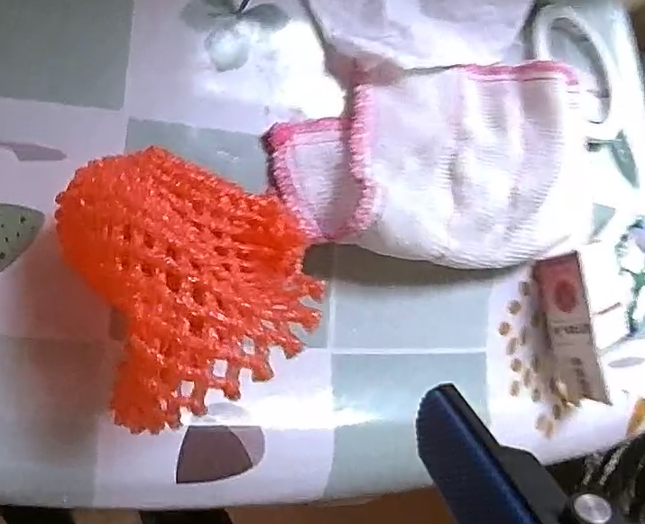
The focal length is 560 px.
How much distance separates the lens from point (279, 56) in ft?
0.843

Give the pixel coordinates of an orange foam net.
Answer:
[188, 280]

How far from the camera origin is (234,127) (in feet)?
0.800

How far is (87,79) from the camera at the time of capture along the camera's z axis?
21.4 centimetres

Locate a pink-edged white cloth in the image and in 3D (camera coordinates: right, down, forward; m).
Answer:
[446, 163], at (0.064, -0.048, 0.274)

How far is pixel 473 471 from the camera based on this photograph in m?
0.098

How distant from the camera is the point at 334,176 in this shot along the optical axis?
0.256m

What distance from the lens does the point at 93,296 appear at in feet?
0.691

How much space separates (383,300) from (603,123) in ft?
0.767

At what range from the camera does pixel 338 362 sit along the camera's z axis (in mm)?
258

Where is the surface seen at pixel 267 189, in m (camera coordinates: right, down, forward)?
(-0.024, -0.032, 0.248)

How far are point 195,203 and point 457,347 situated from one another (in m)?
0.166

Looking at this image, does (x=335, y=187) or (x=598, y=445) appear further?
(x=598, y=445)

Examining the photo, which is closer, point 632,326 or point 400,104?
point 400,104

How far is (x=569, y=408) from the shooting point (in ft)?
1.059

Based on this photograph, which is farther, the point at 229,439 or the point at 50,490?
the point at 229,439

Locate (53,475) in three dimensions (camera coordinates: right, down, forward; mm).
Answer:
(-105, 90, 196)

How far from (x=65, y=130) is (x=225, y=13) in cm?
9.7

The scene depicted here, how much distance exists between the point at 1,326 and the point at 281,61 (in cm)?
17.7
